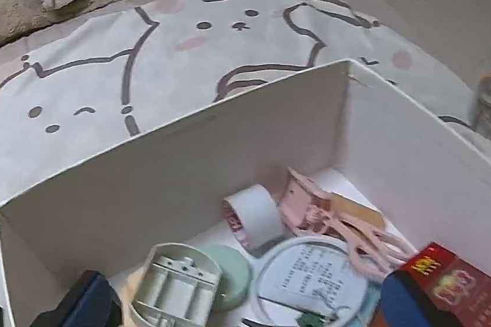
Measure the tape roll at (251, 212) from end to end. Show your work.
Actual size ≈ 4.2 cm
Edge pixels: (240, 191), (266, 243)
Size in pixels = √((266 - 240)² + (243 - 191)²) = 58 px
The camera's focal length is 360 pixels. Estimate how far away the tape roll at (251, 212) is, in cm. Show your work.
Distance = focal length · actual size / size in pixels = 360 · 4.2 / 58 = 26.1 cm
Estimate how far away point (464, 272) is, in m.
0.211
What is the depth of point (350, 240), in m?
0.251
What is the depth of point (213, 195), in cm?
26.3
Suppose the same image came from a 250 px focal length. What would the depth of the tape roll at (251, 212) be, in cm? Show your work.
Distance = focal length · actual size / size in pixels = 250 · 4.2 / 58 = 18.1 cm
